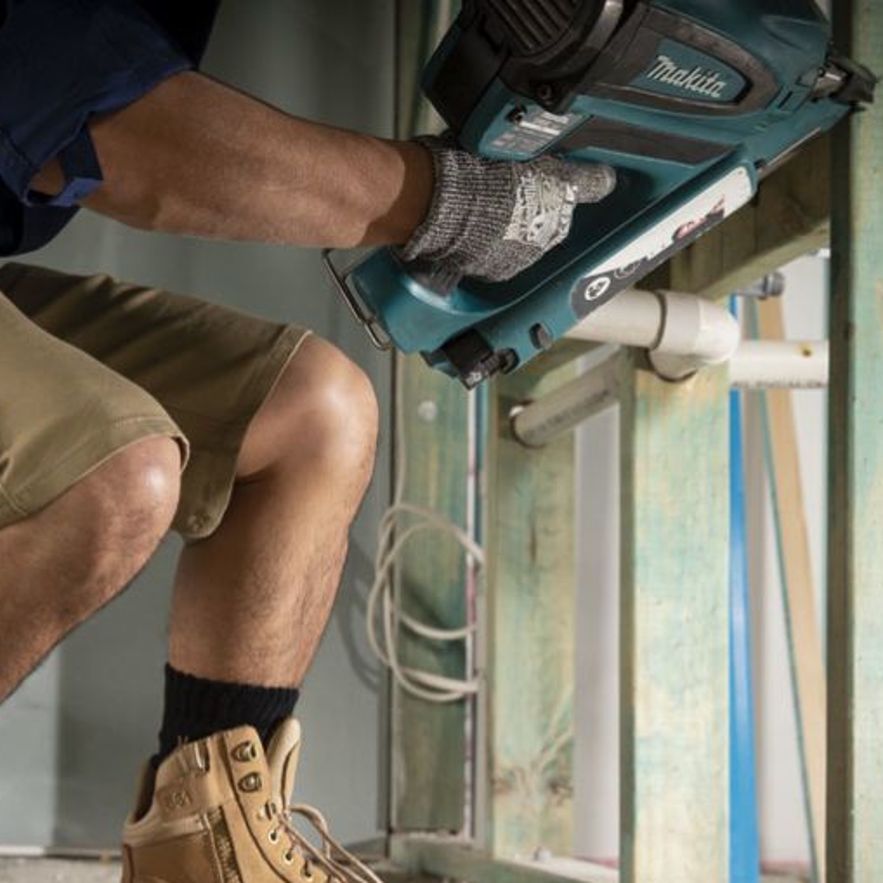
> Guess how far the grey work glove is from the lens.
(1) 2.2 ft
(2) 20.5 ft
(3) 9.7 ft
(4) 4.6 ft
(4)
> Set the gripper width for the white pvc pipe at x=672, y=359: how wide is it?
(1) 0.2 ft
(2) 0.3 ft
(1)
> If you stretched a string from the white pvc pipe at x=672, y=359 straight to the grey work glove at x=497, y=214, how long would it be?
(1) 0.7 ft
(2) 1.7 ft
(3) 1.1 ft
(3)
> Estimate depth: the white pvc pipe at x=672, y=359.
(1) 5.5 ft
(2) 3.1 ft
(3) 17.8 ft
(4) 9.9 ft
(1)
